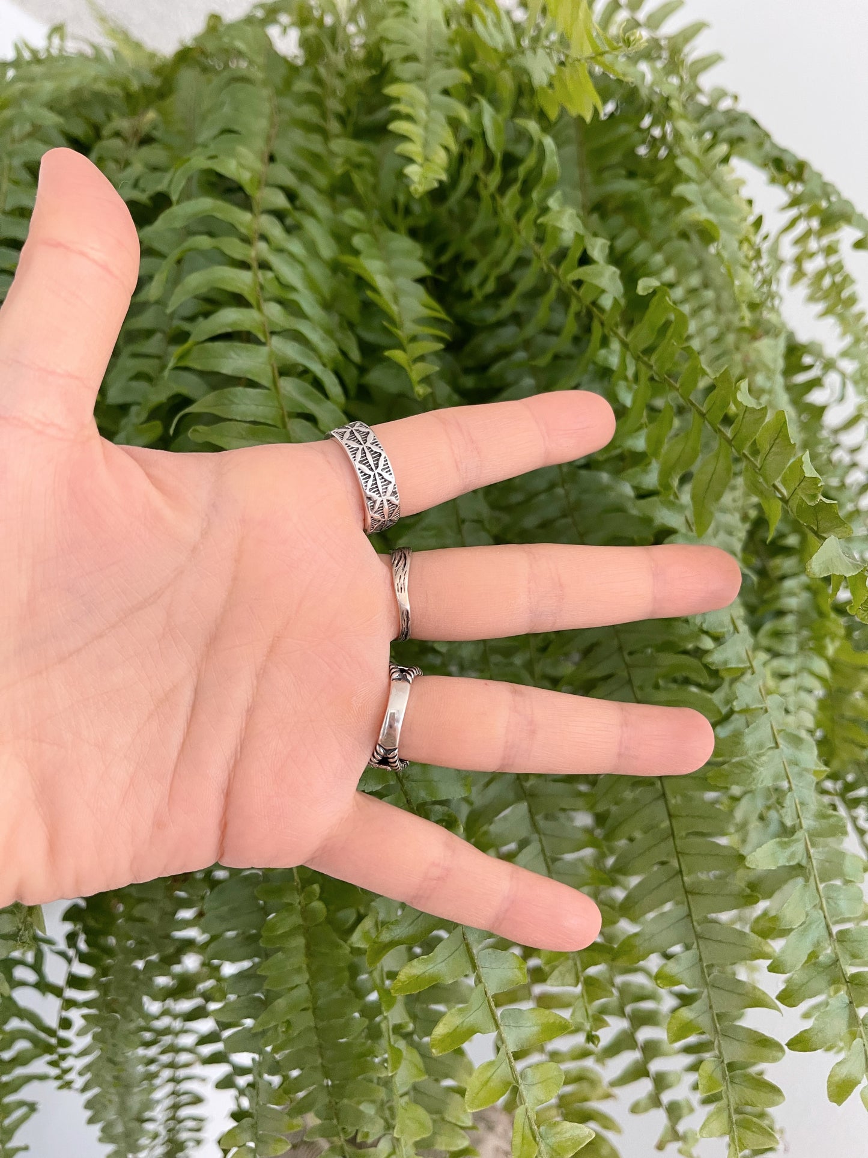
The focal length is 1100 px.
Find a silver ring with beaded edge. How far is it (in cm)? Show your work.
Pixel: (394, 719)
Endpoints: (384, 767), (403, 667)
Apparent span = sqrt((403 - 384)^2 + (767 - 667)^2) = 102 px
Real span ≈ 2.0 cm
Depth = focal length * real span / apparent span = 1100 * 2.0 / 102 = 21.6 cm
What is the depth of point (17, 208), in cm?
23.3
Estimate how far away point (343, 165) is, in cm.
23.6
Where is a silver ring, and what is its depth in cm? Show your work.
Pixel: (370, 475)
Endpoints: (352, 423), (389, 527)
Apparent span = sqrt((389 - 352)^2 + (527 - 423)^2) = 110 px
Real span ≈ 2.1 cm
Depth = focal length * real span / apparent span = 1100 * 2.1 / 110 = 21.0 cm
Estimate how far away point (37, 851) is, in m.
0.20
